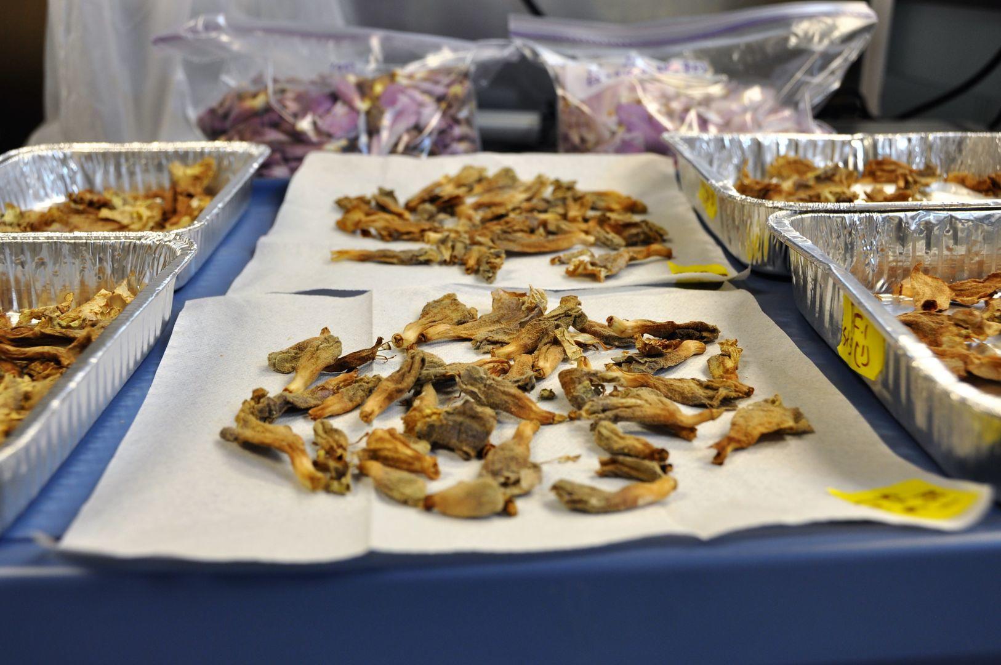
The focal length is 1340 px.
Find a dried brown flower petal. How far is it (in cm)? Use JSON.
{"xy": [684, 388], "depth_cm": 56.6}
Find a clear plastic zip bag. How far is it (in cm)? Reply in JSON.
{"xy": [330, 89], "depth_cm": 100.2}
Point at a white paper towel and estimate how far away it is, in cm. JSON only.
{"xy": [299, 525], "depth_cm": 47.7}
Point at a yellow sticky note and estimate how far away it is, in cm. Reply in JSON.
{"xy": [913, 500], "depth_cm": 48.1}
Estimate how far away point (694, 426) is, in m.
0.535
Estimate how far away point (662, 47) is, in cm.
105.1
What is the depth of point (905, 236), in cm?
67.6
